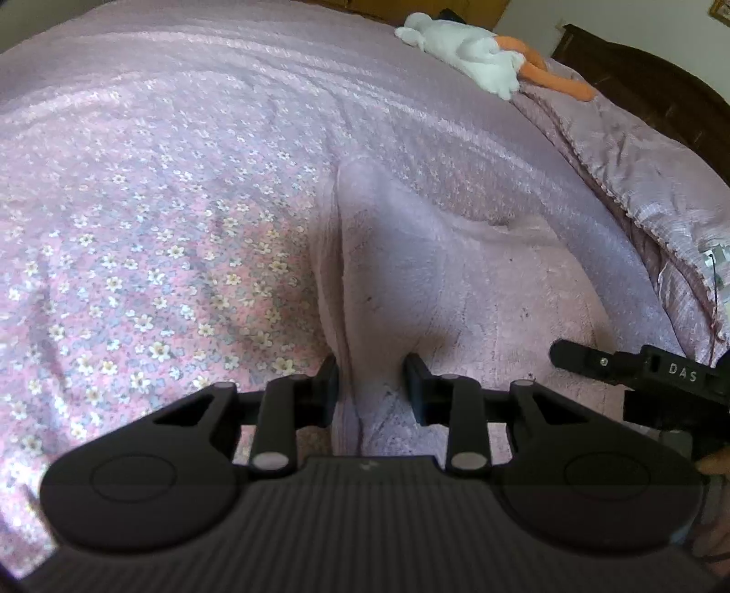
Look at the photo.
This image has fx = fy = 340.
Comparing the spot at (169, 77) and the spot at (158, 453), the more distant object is the spot at (169, 77).
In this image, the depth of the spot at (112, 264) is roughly 16.1 centimetres.
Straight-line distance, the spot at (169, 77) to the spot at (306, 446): 42.0 centimetres.
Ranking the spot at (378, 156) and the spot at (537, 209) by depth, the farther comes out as the spot at (537, 209).
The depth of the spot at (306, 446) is 15.0 centimetres.
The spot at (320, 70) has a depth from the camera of 45.3 centimetres.
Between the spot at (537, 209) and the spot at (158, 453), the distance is 47.0 centimetres.
